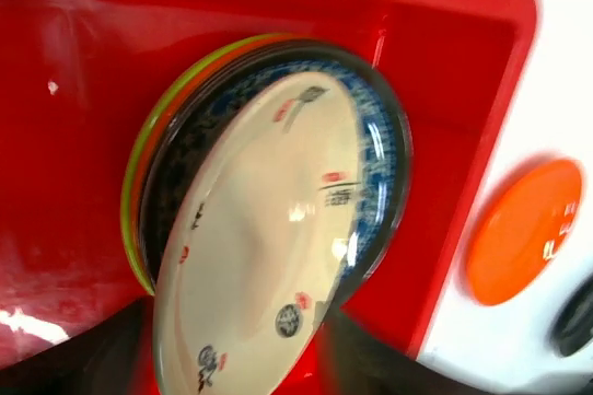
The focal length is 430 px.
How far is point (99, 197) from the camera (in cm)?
19.7
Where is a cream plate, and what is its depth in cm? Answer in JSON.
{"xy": [253, 264], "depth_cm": 17.8}
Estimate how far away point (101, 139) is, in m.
0.185
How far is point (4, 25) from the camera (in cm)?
15.1
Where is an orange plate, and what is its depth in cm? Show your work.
Position in the image: (522, 231)
Edges: (475, 297), (573, 162)
Span in the image = √((573 − 475)² + (297 − 162)²) = 167 px
Physical span ≈ 14.7 cm
Distance from the camera = focal length × physical span ÷ span in the image = 430 × 14.7 ÷ 167 = 37.9 cm
